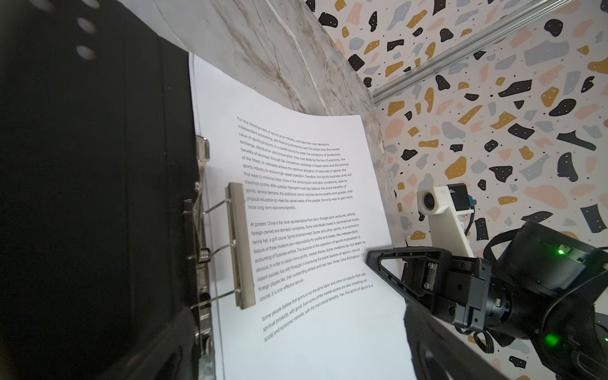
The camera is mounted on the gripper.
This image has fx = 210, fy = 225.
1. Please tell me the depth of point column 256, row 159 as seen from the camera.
about 18.2cm
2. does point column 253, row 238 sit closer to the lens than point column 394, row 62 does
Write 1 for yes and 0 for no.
1
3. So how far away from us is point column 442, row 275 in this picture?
about 22.6cm
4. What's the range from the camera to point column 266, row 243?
about 16.9cm
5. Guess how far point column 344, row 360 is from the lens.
about 20.4cm
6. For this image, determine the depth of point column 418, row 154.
about 62.7cm
